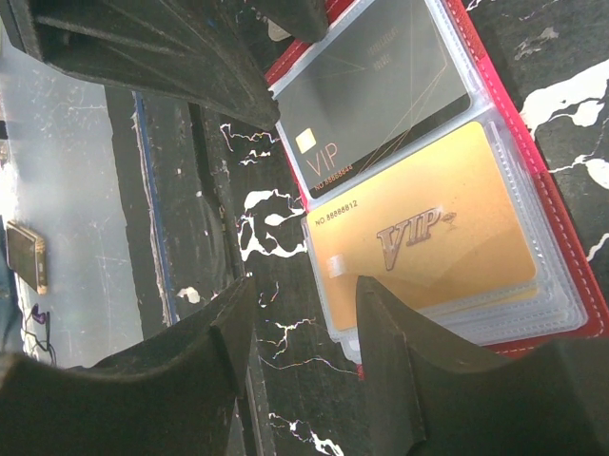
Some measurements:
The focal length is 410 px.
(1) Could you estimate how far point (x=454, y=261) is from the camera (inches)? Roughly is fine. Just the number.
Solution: 5
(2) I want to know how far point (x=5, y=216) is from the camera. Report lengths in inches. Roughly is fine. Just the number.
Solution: 28
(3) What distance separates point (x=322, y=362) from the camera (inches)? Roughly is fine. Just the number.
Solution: 8
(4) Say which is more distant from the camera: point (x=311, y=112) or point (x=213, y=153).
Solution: point (x=213, y=153)
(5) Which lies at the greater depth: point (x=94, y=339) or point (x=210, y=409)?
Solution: point (x=94, y=339)
